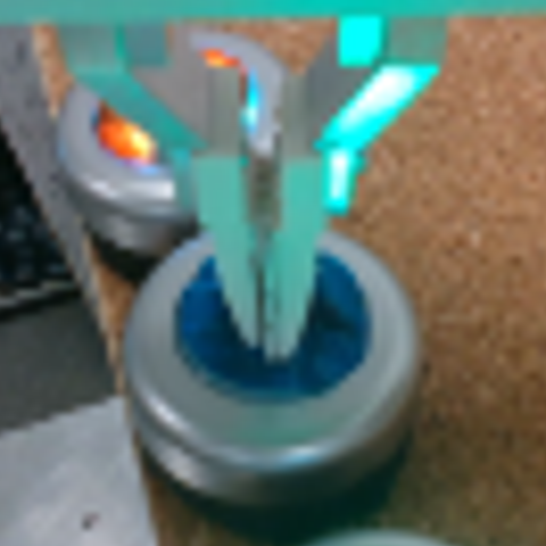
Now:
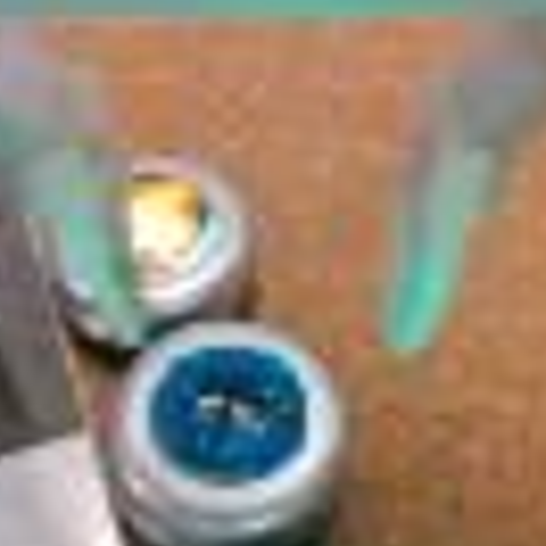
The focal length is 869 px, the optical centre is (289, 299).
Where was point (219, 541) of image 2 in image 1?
[251, 486]
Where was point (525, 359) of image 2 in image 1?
out of view
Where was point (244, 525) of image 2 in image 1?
[281, 465]
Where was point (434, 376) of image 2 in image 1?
[533, 293]
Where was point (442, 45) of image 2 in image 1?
out of view
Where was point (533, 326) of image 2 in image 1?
out of view
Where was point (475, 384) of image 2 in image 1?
out of view
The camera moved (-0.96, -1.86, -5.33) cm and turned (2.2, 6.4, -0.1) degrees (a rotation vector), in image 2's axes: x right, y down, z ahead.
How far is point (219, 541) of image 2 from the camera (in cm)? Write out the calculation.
Same point in image 1: (251, 486)
Lens distortion: small
Corrected for the turn = (251, 486) rotated by (-2.2, -6.4, 0.1) degrees = (152, 523)
Parallax in x = 152 - 219 = -67 px
Pixels from centre = 152 - 289 = -137 px
Depth = (focal length * move right - pixels from centre * move ahead) / parallax = (869 * (-0.96) - (-137) * (-5.33)) / (-67) = (-834.24 - 730.21) / (-67) = -1564.45 / (-67) = 23.4 cm
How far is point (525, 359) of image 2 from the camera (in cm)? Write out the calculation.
Same point in image 1: out of view, so can't triangulate
Depth by eye ~ 30.2 cm
